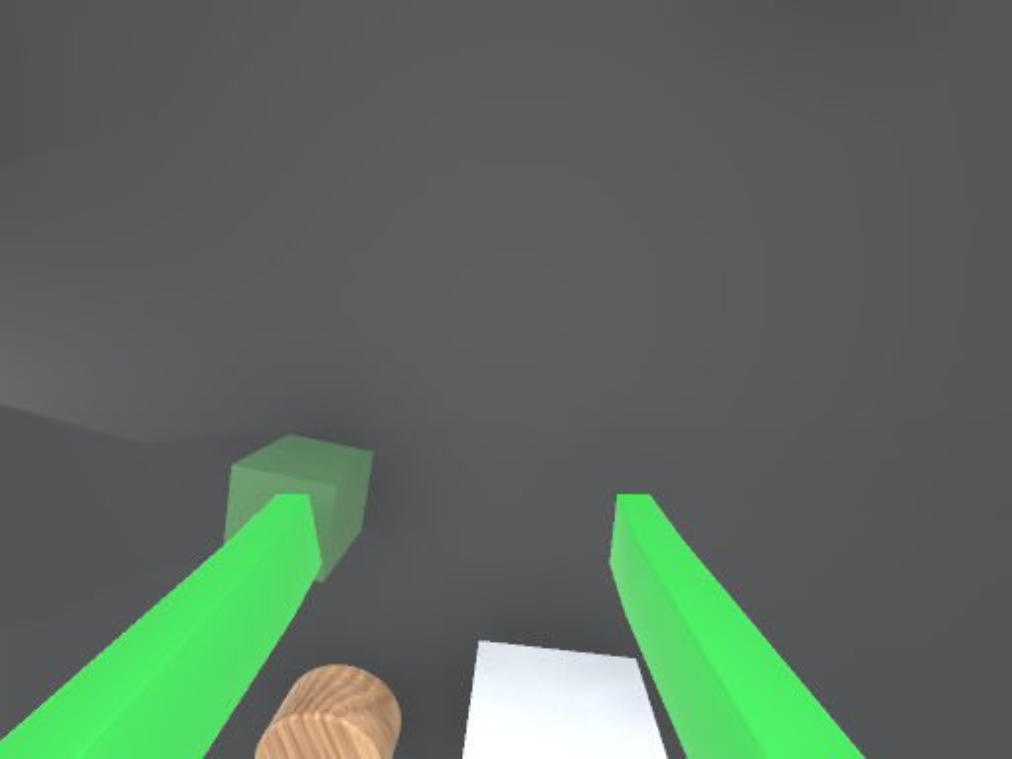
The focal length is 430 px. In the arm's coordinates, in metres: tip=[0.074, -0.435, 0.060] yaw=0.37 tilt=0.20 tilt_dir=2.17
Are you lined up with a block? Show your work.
Block: pixel (311, 473)
Spot straight below the gripper: (477, 482)
Gap right in the image ≈ -0.042 m
Gap up in the image ≈ 0.012 m
Image right, in the arm's axes = (cos(yaw), sin(yaw)) = (cos(0.37), sin(0.37)) = (0.932, 0.362)
Image up, in the arm's axes = (-sin(yaw), cos(yaw)) = (-0.362, 0.932)
Move = gap right × image right + gap up × image up = -0.042 × (0.932, 0.362) + 0.012 × (-0.362, 0.932) = (-0.043, -0.004) m
Target = tip + move = (0.074, -0.435) + (-0.043, -0.004) = (0.031, -0.439) m
Length of the move = √((-0.043)² + (-0.004)²) = 0.043 m
Lined up (within 0.02 m)? 0.043 ≥ 0.02, so no
